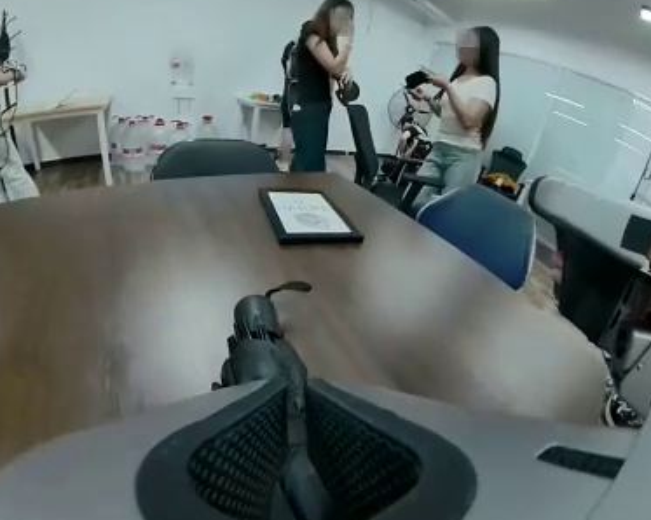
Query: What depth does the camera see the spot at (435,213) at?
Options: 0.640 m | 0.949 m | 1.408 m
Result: 0.949 m
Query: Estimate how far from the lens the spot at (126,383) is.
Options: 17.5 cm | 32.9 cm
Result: 17.5 cm
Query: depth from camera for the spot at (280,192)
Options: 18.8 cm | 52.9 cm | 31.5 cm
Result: 52.9 cm
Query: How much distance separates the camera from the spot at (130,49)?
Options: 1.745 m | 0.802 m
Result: 1.745 m
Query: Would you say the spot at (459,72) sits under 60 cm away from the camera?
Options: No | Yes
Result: No
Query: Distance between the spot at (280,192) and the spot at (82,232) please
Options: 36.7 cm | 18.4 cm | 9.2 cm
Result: 36.7 cm
